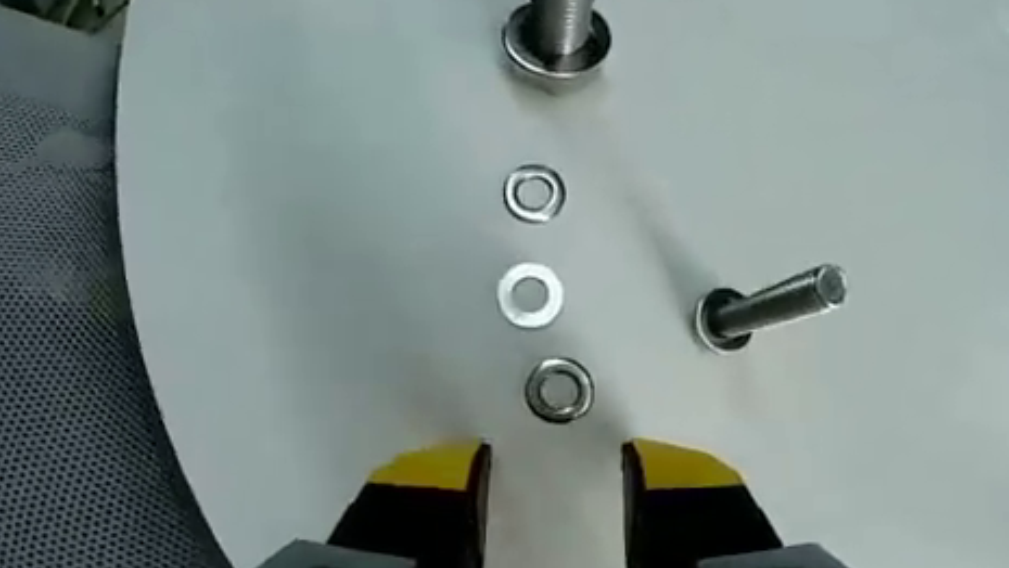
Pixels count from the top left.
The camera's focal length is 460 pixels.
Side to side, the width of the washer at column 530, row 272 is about 2cm.
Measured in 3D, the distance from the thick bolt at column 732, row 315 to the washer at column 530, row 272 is 6cm.
